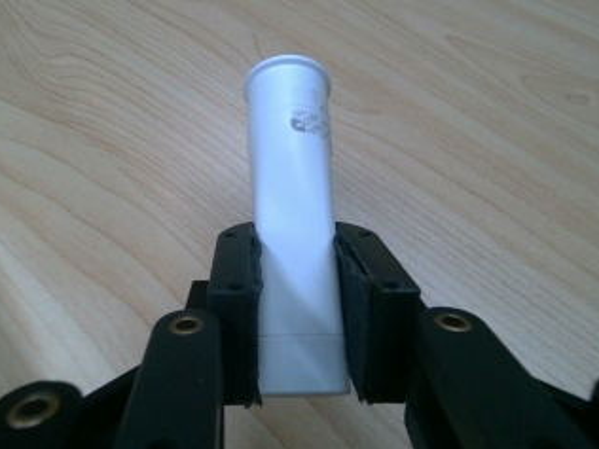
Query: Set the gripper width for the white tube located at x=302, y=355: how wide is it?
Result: 0.019 meters
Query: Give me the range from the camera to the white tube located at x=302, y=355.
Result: 0.086 meters
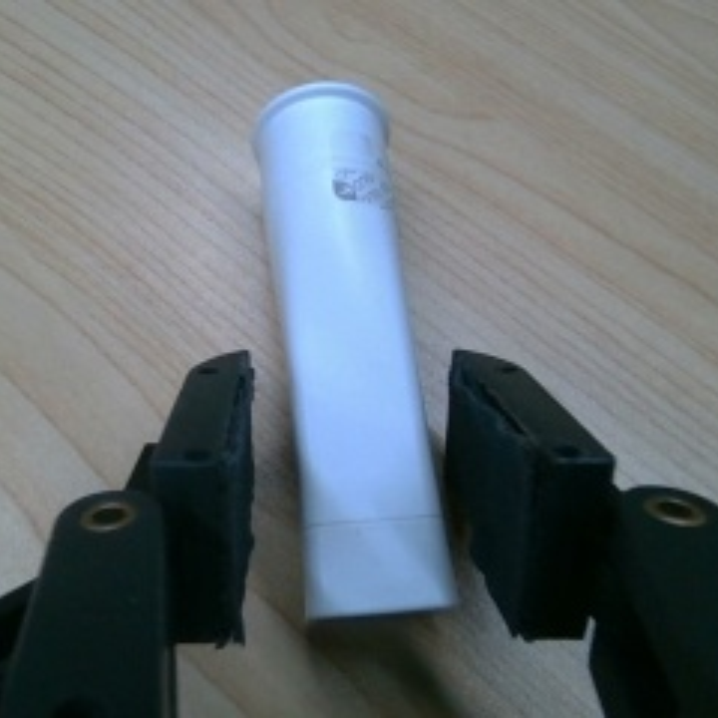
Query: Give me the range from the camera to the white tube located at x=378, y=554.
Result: 0.085 meters
